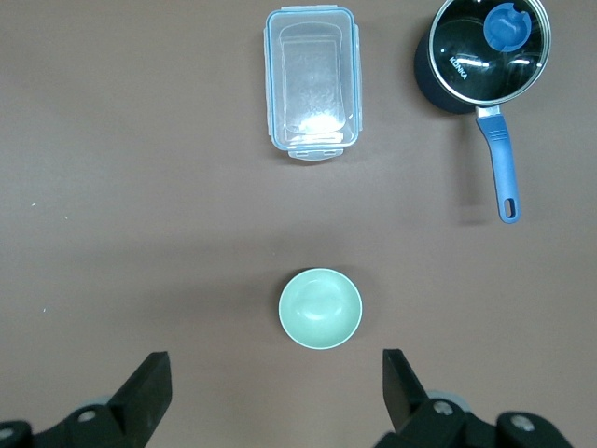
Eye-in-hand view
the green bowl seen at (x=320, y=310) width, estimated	14 cm
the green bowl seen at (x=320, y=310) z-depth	64 cm
